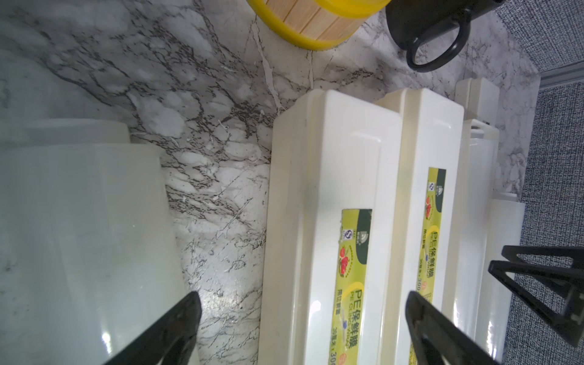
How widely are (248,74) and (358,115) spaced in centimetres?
11.1

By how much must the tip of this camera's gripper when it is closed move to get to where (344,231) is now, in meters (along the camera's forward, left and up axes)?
(0.041, -0.031, 0.022)

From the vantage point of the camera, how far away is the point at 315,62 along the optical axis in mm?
215

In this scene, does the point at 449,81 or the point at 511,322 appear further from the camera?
the point at 511,322

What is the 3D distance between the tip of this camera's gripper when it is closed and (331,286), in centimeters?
4.7

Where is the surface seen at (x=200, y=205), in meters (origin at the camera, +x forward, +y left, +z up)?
(0.174, 0.084, -0.016)

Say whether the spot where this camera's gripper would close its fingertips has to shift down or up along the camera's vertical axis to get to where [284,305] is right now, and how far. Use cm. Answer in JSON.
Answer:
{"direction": "down", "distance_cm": 2.9}

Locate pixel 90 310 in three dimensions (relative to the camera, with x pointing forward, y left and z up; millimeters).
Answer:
(100, 103, -57)

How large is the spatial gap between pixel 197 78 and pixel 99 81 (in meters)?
0.061

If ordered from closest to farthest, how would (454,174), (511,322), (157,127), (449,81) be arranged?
(157,127) → (454,174) → (449,81) → (511,322)

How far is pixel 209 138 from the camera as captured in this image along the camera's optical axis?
173mm

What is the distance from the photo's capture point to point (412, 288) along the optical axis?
0.178m

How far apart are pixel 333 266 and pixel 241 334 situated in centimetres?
13.4

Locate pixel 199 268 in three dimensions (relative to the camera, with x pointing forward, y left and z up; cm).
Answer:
(17.8, 8.6, -6.8)

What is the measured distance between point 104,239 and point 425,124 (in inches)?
8.85

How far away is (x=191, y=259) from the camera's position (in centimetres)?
17.5

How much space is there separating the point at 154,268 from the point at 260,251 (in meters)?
0.096

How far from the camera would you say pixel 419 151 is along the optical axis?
16.7cm

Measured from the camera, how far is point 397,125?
15.3 centimetres

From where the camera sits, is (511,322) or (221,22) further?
(511,322)

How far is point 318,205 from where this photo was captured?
125 mm

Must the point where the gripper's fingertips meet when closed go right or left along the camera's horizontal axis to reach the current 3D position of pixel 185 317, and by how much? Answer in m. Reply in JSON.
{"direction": "left", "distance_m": 0.046}

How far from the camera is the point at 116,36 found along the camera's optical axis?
140 mm

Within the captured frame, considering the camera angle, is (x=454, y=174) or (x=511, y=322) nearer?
(x=454, y=174)

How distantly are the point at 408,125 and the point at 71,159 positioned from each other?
0.212 m

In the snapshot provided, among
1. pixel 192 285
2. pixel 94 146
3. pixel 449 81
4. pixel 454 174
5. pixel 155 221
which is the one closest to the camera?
pixel 94 146

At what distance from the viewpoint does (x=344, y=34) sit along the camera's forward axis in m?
0.198
